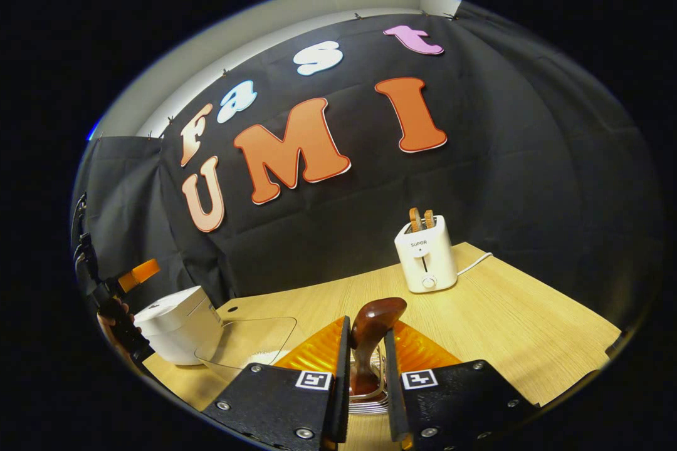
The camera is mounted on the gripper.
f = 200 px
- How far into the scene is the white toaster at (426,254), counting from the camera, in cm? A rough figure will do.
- about 40 cm
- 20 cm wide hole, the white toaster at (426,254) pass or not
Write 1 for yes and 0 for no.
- 1
